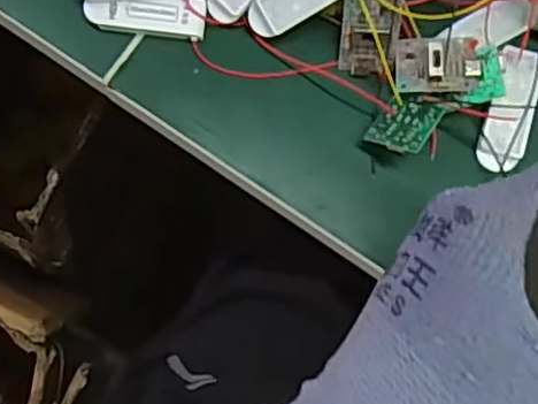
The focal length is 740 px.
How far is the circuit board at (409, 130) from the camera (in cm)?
33.4
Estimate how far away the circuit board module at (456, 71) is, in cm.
33.6
